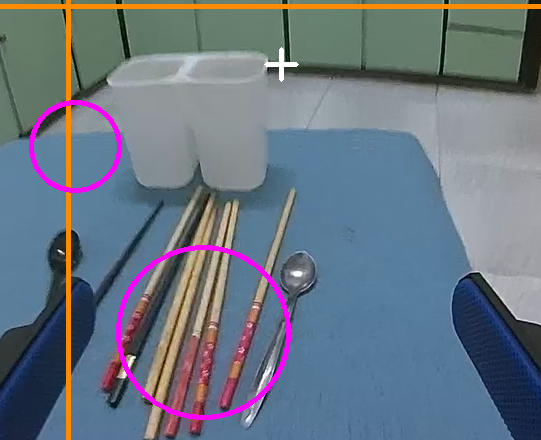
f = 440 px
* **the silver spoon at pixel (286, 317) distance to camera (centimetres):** 31.4
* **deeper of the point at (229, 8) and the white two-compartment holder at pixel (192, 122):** point at (229, 8)
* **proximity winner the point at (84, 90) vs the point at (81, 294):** point at (81, 294)
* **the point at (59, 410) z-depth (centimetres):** 25.8
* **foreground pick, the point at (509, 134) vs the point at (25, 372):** point at (25, 372)
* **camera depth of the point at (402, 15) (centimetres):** 169.0
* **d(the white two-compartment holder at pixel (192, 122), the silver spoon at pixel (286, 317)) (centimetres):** 19.4
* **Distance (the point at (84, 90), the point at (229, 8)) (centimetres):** 82.0
